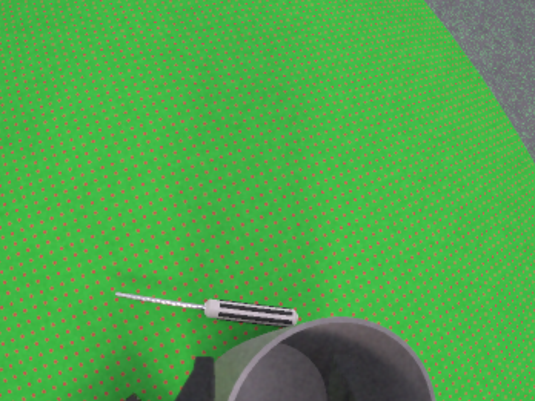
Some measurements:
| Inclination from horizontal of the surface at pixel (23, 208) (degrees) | 0 deg |
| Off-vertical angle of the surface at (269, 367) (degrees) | 90 deg |
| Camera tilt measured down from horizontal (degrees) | 64 deg |
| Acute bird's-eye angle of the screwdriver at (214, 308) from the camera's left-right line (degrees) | 5 deg |
